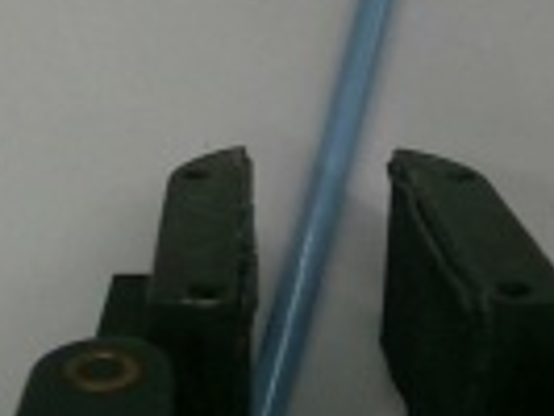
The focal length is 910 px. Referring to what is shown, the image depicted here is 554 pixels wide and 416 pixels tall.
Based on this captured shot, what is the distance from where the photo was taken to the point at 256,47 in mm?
122

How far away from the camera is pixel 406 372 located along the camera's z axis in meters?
0.088

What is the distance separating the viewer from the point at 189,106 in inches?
4.68

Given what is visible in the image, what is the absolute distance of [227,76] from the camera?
12.0cm

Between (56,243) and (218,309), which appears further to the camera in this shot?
(56,243)

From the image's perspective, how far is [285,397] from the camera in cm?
10.7

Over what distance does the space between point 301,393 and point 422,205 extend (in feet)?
0.114

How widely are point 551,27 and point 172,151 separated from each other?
0.055 meters

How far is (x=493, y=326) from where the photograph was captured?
68 millimetres

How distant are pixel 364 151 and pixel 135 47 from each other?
3.4 centimetres

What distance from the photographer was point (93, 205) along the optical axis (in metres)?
0.114

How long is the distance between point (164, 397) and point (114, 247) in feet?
0.160

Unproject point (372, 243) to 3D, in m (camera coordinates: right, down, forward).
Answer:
(0.012, 0.004, 0.113)

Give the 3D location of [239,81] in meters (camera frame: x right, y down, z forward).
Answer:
(-0.005, -0.017, 0.120)

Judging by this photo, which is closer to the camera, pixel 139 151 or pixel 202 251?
pixel 202 251

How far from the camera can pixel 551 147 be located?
0.118 metres

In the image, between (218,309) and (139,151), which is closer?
(218,309)
